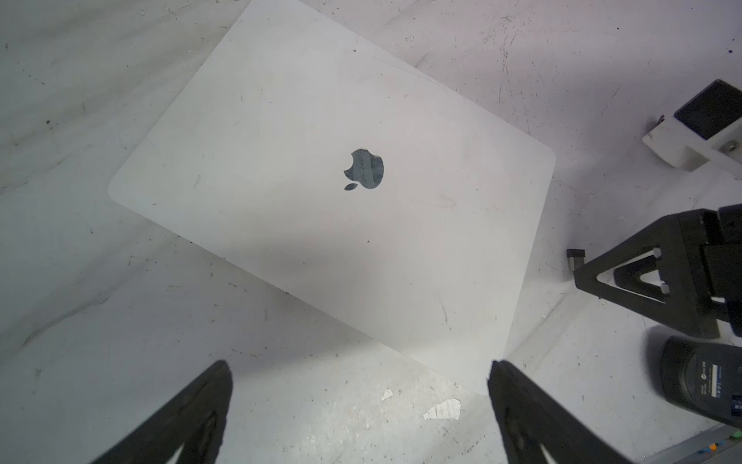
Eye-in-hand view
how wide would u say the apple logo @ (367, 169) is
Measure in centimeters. 2.7 cm.
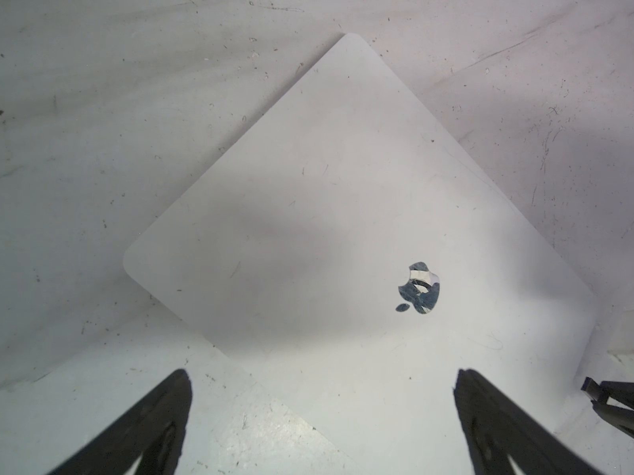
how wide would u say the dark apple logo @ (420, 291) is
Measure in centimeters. 2.6 cm.
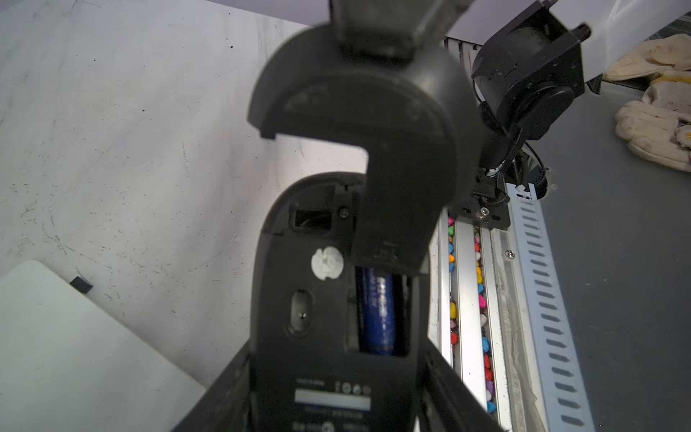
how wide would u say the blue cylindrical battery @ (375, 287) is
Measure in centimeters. 1.1 cm.
